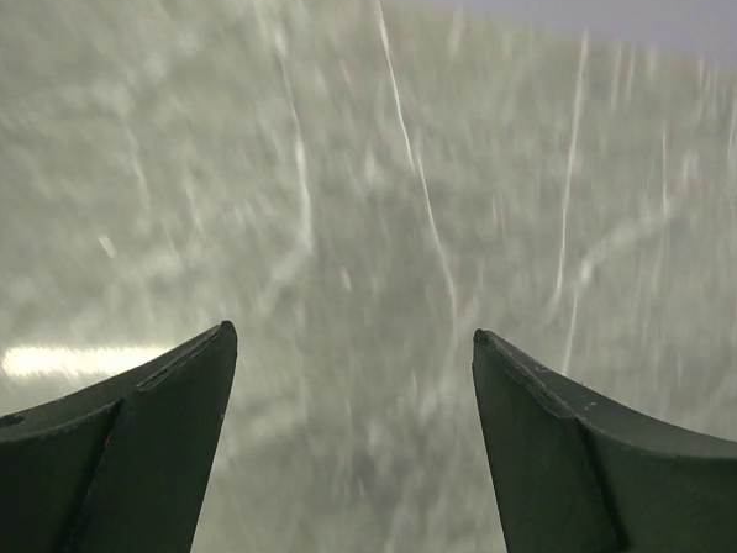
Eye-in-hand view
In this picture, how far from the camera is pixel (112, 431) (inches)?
3.2 in or so.
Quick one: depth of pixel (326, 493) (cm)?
Approximately 34.8 cm.
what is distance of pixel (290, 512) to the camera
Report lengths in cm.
That's 33.8 cm.
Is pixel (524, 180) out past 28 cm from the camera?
Yes.
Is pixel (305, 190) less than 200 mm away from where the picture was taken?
No.
